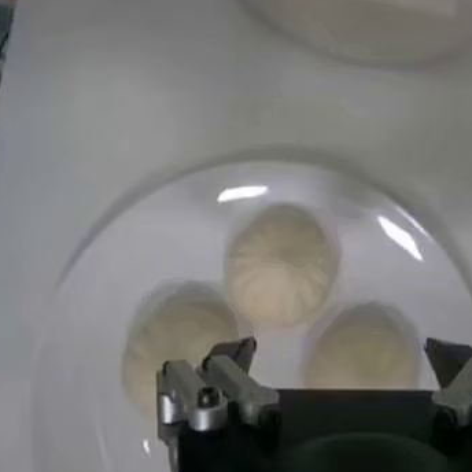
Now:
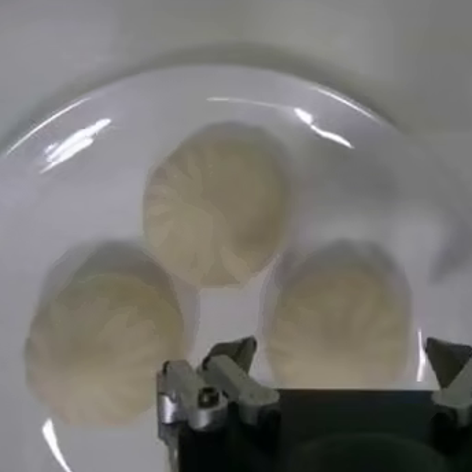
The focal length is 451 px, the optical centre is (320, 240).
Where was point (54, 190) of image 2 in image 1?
[161, 238]
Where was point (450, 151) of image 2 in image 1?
[459, 243]
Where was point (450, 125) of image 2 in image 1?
[460, 224]
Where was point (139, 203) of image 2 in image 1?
[220, 256]
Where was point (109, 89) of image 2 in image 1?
[214, 171]
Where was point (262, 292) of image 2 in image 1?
[304, 337]
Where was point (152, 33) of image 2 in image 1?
[246, 133]
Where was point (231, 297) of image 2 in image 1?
[279, 337]
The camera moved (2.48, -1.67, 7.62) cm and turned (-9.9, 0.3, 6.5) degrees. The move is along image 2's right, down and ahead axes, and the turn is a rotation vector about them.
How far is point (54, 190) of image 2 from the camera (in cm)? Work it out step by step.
Match in image 1: (161, 238)
Lens distortion: small
Without the rotation = (161, 238) rotated by (9.9, -0.3, -6.5) degrees = (153, 178)
Shift in x = 153 - 54 = 99 px
Pixels from centre = 153 - 320 = -167 px
Depth = (focal length * move right - pixels from centre * move ahead) / shift = (451 * 2.48 - (-167) * 7.62) / 99 = (1118.48 - (-1272.54)) / 99 = 2391.02 / 99 = 24.2 cm
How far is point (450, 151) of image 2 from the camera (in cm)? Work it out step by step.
Match in image 1: (459, 243)
Lens distortion: small
Without the rotation = (459, 243) rotated by (9.9, -0.3, -6.5) degrees = (454, 149)
Shift in x = 454 - 450 = 4 px, too small to triangulate
Depth by eye ≈ 27.5 cm
